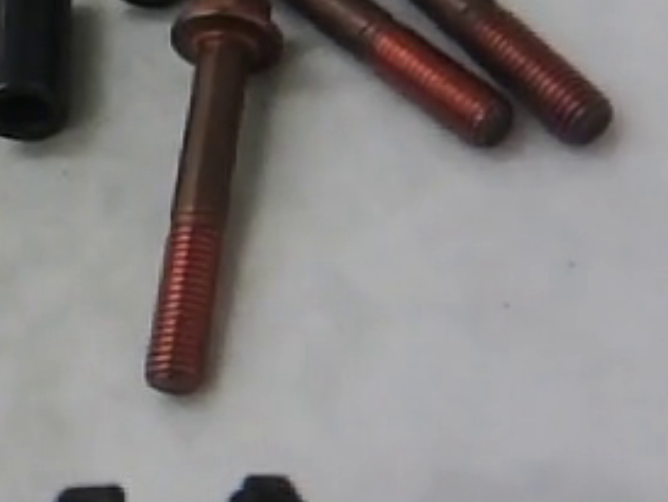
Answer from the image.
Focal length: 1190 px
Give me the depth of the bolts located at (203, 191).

197 mm

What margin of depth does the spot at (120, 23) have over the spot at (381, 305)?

44 mm

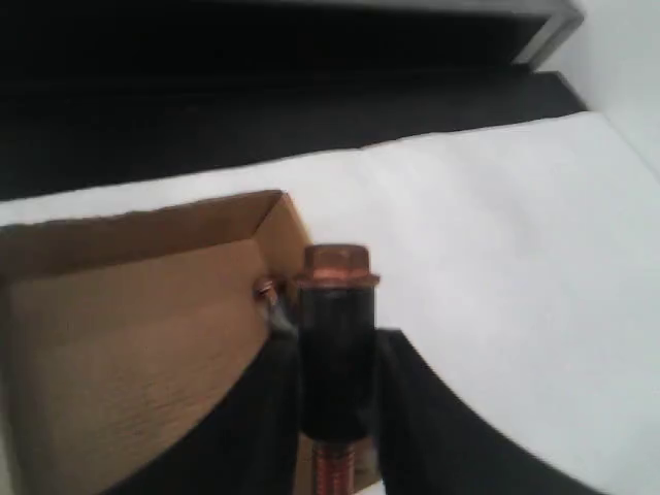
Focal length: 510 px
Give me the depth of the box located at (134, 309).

229 mm

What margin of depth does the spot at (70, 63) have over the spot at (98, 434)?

64 mm

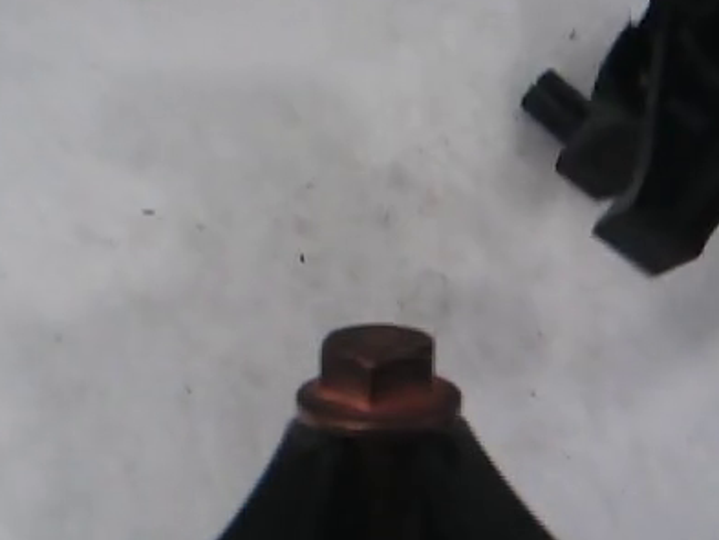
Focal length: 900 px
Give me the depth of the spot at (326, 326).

329 mm

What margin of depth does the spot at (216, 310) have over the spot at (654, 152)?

84 mm

